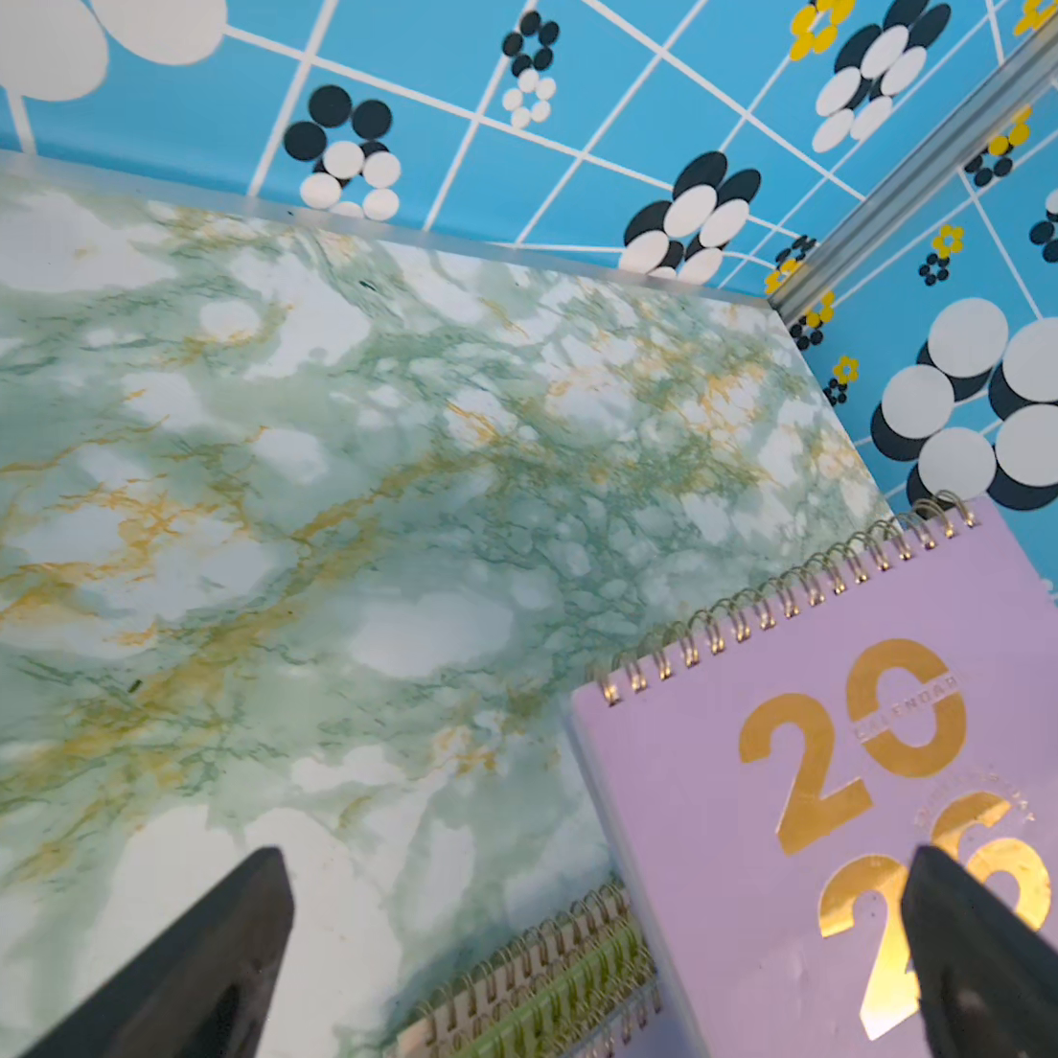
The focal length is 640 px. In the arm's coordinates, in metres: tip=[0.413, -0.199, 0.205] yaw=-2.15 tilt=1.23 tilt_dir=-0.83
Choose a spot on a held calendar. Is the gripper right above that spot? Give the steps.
Held calendar: pixel (880, 766)
Going straight down, the gripper lands at: (263, 990)
Offset right in the picture ≈ 0.115 m
Offset up in the picture ≈ 0.044 m
Picture right, in the arm's axes = (cos(yaw), sin(yaw)) = (cos(-2.15), sin(-2.15)) = (-0.547, -0.837)
Picture up, in the arm's axes = (-sin(yaw), cos(yaw)) = (0.837, -0.547)
Move = offset right · picture right + offset up · picture up = 0.115 · (-0.547, -0.837) + 0.044 · (0.837, -0.547) = (-0.026, -0.120) m
New position = tip + move = (0.413, -0.199) + (-0.026, -0.120) = (0.387, -0.319) m
Length of the move = √((-0.026)² + (-0.120)²) = 0.123 m
Lined up (within 0.02 m)? 0.123 ≥ 0.02, so no
